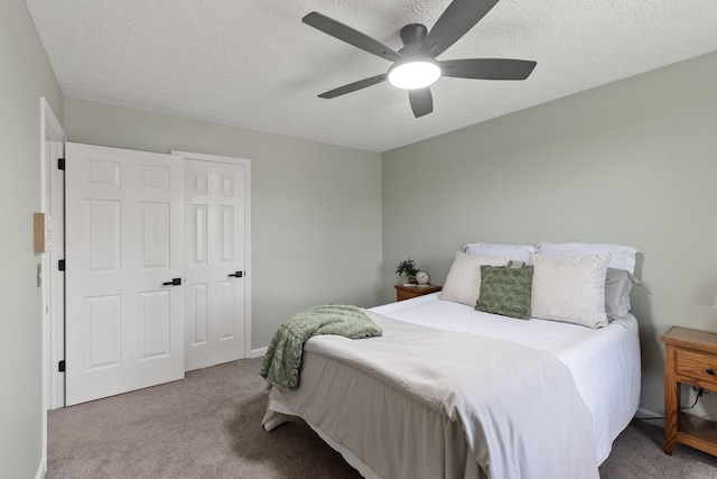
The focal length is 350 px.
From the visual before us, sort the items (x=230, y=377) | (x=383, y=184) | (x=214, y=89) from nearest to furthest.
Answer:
(x=214, y=89)
(x=230, y=377)
(x=383, y=184)

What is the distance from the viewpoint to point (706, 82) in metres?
2.21

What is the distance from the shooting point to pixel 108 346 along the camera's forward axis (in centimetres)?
286

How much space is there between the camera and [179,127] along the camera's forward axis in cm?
328

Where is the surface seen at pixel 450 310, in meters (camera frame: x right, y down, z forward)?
(0.73, 0.56, 2.74)

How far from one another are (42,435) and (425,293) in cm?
312

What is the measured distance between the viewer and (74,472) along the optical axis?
1947 millimetres

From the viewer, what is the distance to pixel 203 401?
276cm

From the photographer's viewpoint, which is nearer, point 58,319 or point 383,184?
point 58,319

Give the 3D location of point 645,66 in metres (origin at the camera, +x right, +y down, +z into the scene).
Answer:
(1.95, -1.17, 2.37)

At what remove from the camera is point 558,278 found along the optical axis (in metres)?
2.39

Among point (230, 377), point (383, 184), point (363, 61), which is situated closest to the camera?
point (363, 61)

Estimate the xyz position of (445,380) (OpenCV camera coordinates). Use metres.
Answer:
(0.34, 0.55, 1.37)

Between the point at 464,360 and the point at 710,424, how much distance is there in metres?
1.89

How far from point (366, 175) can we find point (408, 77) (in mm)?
2749

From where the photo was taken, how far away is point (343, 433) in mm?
1728

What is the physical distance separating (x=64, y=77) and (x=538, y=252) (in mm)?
3801

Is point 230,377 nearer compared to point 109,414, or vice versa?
point 109,414

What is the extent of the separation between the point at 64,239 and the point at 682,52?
4497mm

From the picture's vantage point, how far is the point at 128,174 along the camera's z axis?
115 inches

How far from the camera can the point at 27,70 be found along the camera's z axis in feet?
5.66

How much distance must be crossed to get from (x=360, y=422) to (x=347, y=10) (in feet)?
6.63

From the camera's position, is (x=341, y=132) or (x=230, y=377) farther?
(x=341, y=132)
